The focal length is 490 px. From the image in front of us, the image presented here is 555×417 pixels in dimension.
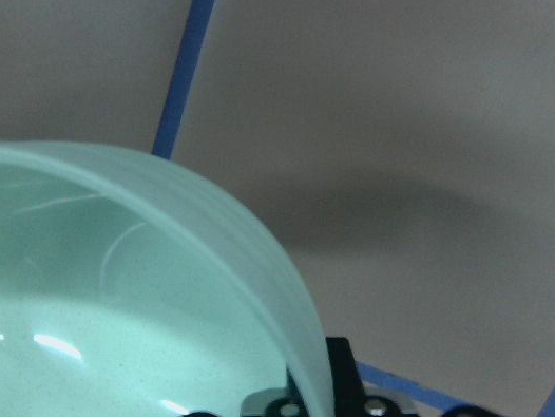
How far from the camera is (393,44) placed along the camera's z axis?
222 millimetres

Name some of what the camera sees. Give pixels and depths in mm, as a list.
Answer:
- green bowl (98, 307): 187 mm

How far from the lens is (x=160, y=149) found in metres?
0.247

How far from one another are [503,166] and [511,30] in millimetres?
62

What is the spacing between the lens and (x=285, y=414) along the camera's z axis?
0.113 meters

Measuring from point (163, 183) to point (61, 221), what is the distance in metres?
0.060

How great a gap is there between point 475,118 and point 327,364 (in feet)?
0.480

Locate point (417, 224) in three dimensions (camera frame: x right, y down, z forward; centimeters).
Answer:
(7.0, 0.8, 24.4)

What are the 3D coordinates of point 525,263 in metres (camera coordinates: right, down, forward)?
(0.123, 0.027, 0.244)

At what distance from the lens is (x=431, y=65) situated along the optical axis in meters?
0.223

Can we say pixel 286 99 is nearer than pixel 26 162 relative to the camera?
No

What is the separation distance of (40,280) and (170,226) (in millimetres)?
89

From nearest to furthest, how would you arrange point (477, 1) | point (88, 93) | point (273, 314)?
point (273, 314) → point (477, 1) → point (88, 93)

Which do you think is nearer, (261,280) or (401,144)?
(261,280)

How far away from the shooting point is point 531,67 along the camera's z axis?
219mm

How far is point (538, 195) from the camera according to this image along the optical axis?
23.4 centimetres

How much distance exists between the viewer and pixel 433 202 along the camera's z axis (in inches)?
9.45

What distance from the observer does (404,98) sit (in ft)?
0.747
